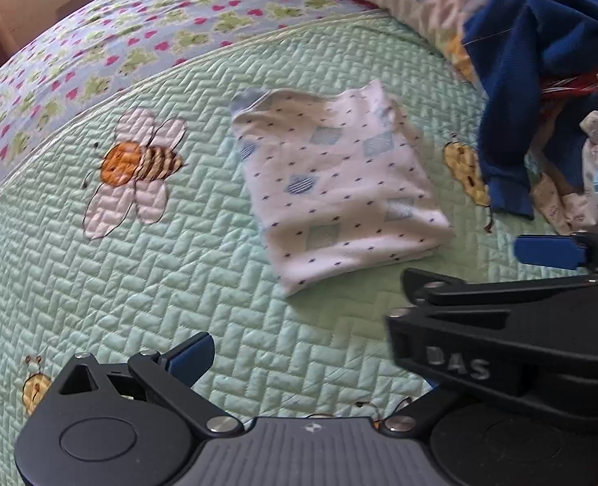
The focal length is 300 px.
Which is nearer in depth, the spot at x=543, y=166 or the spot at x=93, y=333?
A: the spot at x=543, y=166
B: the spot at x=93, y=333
B: the spot at x=93, y=333
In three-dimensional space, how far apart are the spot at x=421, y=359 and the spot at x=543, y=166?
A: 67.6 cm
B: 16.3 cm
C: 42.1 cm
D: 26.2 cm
C: 42.1 cm
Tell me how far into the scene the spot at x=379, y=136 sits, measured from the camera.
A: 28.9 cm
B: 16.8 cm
A: 28.9 cm
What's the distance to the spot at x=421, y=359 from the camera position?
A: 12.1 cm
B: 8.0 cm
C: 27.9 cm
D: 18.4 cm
B: 8.0 cm
